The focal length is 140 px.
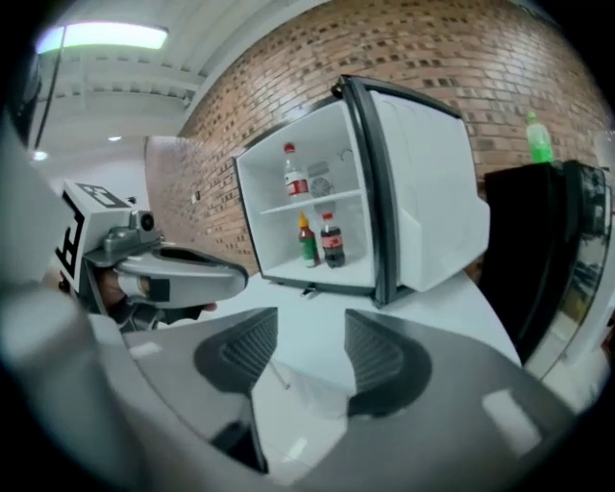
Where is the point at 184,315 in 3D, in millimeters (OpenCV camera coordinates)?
(-137, 82, 119)

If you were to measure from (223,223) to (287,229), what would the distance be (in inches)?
38.88

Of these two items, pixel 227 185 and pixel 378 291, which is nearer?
pixel 378 291

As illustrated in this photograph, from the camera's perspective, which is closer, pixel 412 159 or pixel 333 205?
pixel 412 159

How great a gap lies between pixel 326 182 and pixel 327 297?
1.271ft

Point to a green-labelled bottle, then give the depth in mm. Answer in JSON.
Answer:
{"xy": [308, 243], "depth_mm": 445}

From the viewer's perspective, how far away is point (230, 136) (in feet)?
3.016

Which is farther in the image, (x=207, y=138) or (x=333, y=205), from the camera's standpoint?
(x=207, y=138)

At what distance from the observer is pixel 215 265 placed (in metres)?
0.107

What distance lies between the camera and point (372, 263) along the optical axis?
0.299 meters

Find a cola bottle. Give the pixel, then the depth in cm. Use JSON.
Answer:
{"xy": [332, 241], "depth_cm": 39.6}

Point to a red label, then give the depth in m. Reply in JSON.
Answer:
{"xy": [297, 188], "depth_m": 0.392}

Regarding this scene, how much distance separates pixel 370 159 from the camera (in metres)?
0.213

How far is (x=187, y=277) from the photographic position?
0.082m

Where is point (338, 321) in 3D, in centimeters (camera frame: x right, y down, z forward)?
(6.4, 18.0, 29.6)

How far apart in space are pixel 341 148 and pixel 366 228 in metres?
0.323

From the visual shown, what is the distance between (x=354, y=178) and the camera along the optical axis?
1.490ft

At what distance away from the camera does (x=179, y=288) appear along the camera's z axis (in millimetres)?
79

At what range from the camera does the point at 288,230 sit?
616mm

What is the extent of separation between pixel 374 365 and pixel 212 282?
0.413 ft
